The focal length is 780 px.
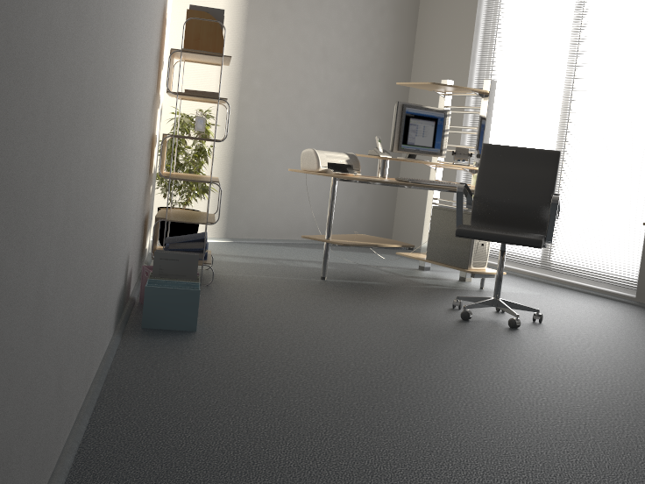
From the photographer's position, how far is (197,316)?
3.58 meters

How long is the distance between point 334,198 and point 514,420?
9.09ft

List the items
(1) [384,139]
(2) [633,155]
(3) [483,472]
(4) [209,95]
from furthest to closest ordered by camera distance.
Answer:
(1) [384,139]
(2) [633,155]
(4) [209,95]
(3) [483,472]

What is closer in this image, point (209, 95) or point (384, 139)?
point (209, 95)

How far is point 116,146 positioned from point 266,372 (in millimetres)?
1045

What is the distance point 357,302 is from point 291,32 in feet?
10.5

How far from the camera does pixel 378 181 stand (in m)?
5.10

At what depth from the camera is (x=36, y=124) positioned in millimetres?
1344

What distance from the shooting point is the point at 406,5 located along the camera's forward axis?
7637 millimetres

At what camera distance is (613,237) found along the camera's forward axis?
6.02 metres

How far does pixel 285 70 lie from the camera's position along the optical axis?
6.95m

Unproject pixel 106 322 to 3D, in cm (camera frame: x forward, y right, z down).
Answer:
(293, -81, 30)

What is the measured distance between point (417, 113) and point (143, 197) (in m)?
2.36

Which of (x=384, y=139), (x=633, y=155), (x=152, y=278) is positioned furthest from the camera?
(x=384, y=139)

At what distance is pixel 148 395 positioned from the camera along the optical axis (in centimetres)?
266

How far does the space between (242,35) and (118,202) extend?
13.2ft

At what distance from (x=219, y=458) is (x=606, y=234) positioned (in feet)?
15.3

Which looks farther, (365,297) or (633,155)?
(633,155)

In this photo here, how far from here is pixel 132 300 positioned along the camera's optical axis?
3.99 m

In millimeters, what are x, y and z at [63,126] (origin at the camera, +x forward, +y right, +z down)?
(1612, -534, -238)

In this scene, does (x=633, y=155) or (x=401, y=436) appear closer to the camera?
(x=401, y=436)

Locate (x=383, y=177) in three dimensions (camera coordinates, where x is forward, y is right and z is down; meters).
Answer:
(5.63, 0.44, -0.47)

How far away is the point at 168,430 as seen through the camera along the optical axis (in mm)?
2357
